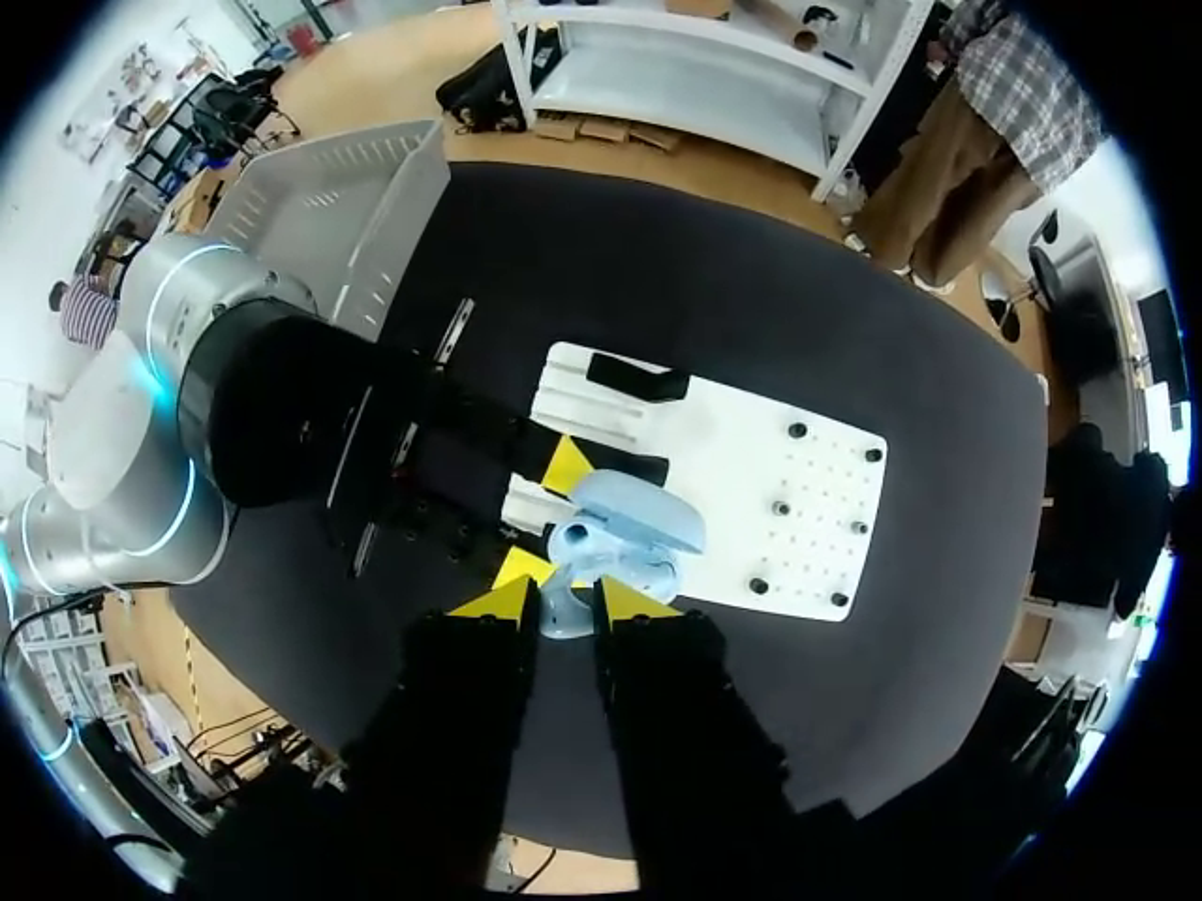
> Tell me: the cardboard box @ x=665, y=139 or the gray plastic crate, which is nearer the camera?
the gray plastic crate
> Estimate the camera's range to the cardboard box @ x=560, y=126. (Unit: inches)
45.4 in
